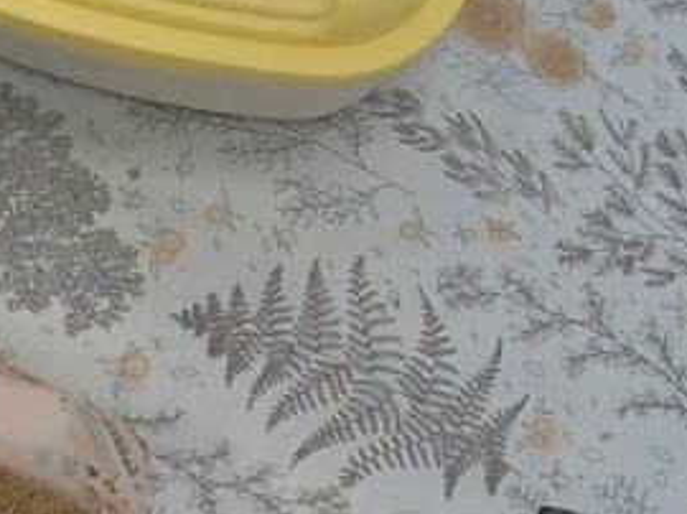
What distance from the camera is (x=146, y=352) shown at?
42.0cm

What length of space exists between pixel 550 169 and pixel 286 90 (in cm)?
14.2

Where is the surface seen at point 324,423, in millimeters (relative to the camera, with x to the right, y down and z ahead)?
(-8, 71, 421)

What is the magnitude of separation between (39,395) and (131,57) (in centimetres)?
20.0

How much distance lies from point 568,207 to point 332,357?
0.138 m

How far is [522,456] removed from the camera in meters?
0.431

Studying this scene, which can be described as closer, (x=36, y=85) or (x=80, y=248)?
(x=80, y=248)

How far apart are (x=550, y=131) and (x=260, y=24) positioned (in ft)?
0.573

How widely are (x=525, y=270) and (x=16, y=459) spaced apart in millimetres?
305

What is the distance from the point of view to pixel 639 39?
21.06 inches

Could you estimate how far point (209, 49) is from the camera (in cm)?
38.7

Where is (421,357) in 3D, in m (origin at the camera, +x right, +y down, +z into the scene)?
(0.034, 0.045, 0.442)

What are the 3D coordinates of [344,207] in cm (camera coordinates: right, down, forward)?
(0.0, -2.2, 46.6)

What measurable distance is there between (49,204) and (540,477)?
0.245m

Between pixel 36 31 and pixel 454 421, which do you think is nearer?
pixel 36 31

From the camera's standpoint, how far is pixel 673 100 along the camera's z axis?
0.523m

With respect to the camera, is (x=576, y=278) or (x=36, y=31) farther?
(x=576, y=278)

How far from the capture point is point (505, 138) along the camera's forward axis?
1.627 ft

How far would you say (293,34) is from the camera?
392mm

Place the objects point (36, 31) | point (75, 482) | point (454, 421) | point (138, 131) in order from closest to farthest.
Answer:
point (75, 482)
point (36, 31)
point (454, 421)
point (138, 131)

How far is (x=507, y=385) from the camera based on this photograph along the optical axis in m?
0.443

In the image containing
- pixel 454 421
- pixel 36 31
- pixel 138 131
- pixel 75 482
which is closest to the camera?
pixel 75 482

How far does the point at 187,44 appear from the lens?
38.6cm
